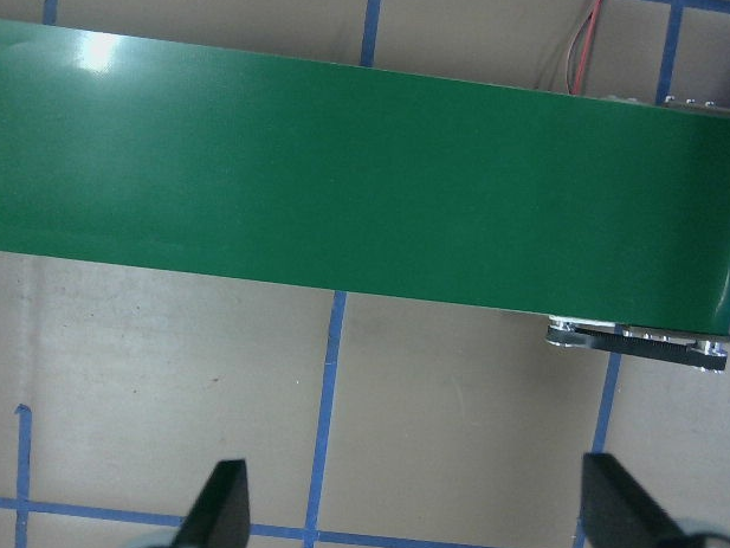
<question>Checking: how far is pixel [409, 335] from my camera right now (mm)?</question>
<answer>Around 459 mm.</answer>
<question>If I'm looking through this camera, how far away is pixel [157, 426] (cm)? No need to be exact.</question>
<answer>Maybe 47 cm.</answer>
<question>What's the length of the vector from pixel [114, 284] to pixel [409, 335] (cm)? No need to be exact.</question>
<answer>Around 24 cm.</answer>
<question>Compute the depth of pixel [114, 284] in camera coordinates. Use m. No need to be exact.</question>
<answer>It's roughly 0.45 m from the lens.</answer>
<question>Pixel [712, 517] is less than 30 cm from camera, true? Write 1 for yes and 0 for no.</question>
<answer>0</answer>
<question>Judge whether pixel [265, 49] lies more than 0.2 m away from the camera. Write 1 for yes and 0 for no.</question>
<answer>1</answer>
